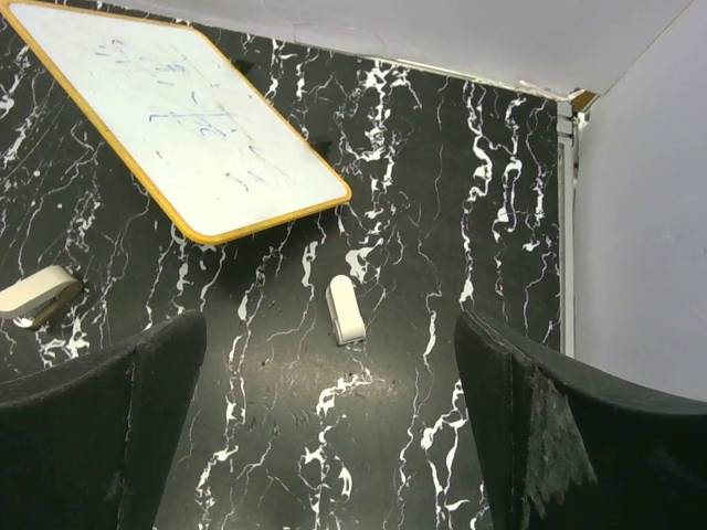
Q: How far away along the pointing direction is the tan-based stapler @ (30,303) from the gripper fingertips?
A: About 5.7 in, forward only.
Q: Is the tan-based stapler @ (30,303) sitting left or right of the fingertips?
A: Left, judging by the image.
